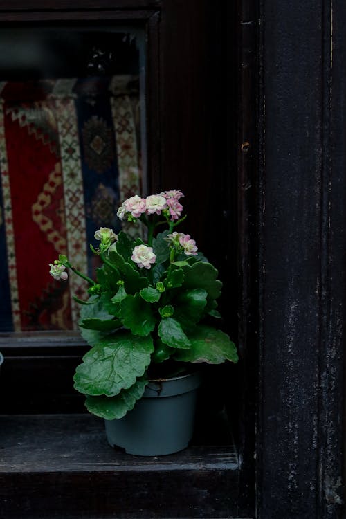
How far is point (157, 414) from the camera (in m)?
1.691
